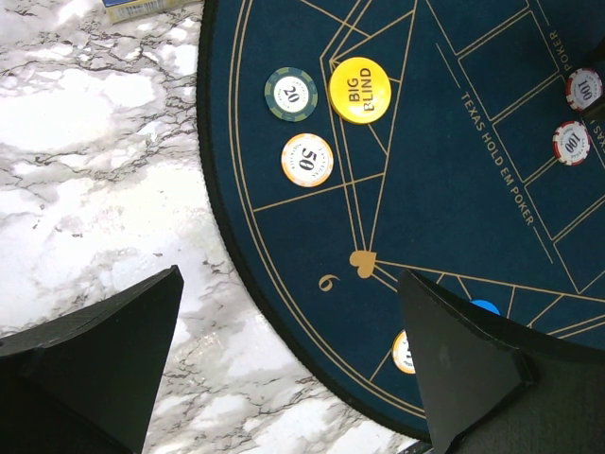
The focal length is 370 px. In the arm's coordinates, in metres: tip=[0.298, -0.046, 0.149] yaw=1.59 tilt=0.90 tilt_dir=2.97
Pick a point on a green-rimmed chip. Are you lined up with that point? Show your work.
Green-rimmed chip: at (290, 90)
Going straight down, the gripper lands at: (256, 257)
Offset right in the picture: about 0.024 m
Offset up in the picture: about 0.125 m
Picture right, in the arm's axes = (cos(yaw), sin(yaw)) = (cos(1.59), sin(1.59)) = (-0.019, 1.000)
Picture up, in the arm's axes = (-sin(yaw), cos(yaw)) = (-1.000, -0.019)
Move = offset right * picture right + offset up * picture up = 0.024 * (-0.019, 1.000) + 0.125 * (-1.000, -0.019) = (-0.125, 0.022) m
Target = tip + move = (0.298, -0.046) + (-0.125, 0.022) = (0.173, -0.024) m
Length of the move = sqrt((-0.125)^2 + 0.022^2) = 0.127 m
Lined up (within 0.02 m)? 0.127 >= 0.02, so no
